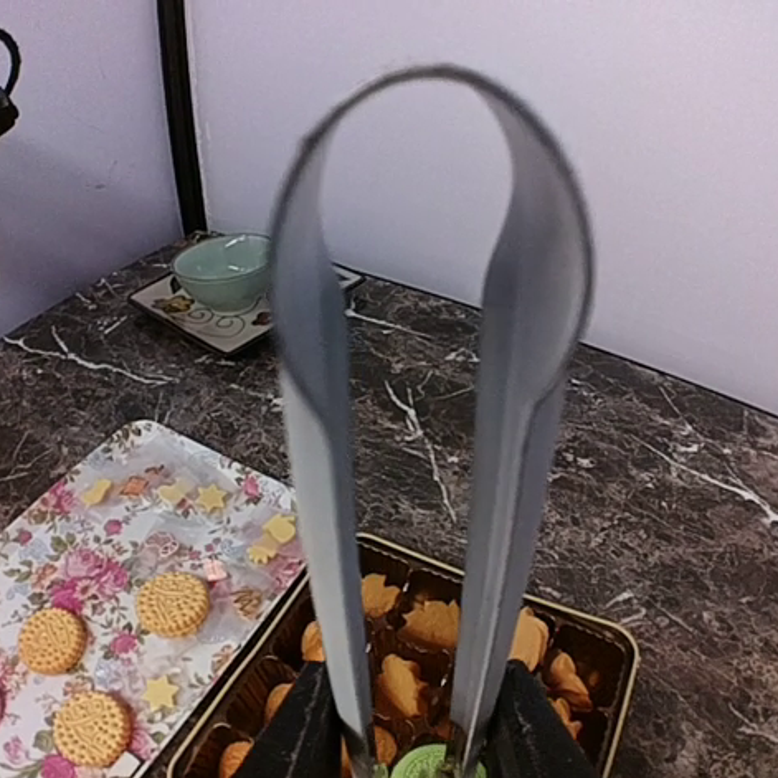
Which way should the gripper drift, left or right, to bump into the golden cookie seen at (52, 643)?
left
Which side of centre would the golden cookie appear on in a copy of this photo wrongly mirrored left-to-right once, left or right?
right
